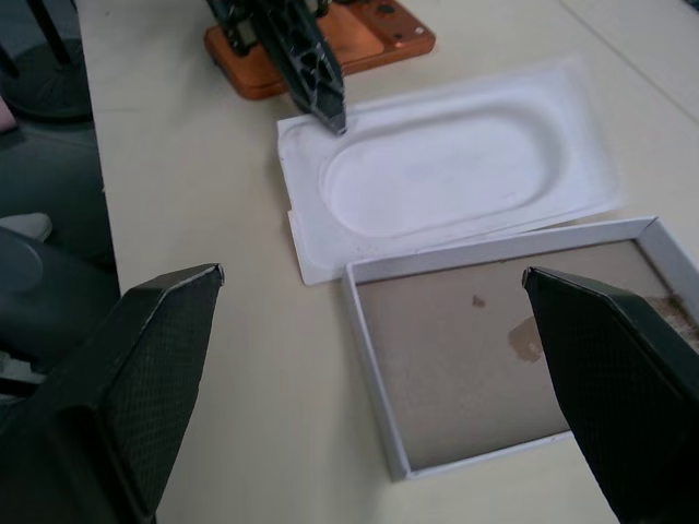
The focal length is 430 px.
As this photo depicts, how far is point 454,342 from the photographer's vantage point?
206mm

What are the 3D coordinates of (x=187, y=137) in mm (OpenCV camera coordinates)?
(-103, -82, 282)

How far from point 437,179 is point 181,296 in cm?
21.6

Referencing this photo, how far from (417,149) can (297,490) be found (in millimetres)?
207

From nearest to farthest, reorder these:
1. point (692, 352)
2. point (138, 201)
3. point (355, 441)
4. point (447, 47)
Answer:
point (692, 352)
point (355, 441)
point (138, 201)
point (447, 47)

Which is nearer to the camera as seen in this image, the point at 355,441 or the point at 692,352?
the point at 692,352

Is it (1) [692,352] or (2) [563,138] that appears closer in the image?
(1) [692,352]

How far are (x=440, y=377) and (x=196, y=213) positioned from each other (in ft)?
0.528

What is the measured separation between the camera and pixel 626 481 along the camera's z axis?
6.5 cm

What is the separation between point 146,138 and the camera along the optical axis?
0.923 ft

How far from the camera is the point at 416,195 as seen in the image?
258mm

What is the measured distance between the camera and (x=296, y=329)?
0.210m

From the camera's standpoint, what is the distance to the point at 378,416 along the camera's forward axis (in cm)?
18.7

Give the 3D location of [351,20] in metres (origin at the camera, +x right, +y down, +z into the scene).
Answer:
(0.006, -0.189, 0.335)

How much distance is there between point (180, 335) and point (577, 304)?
0.072m

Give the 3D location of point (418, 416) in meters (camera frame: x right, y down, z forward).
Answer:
(0.032, 0.067, 0.186)

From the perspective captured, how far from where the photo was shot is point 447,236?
0.799 ft

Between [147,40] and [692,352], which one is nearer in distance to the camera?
[692,352]

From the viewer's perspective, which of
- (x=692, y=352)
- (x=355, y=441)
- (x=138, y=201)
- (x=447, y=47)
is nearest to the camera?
(x=692, y=352)

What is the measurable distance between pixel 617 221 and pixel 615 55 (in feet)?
0.711

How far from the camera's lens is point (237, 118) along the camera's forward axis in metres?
0.292

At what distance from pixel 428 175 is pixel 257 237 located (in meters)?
0.112

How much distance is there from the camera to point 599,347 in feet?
0.236
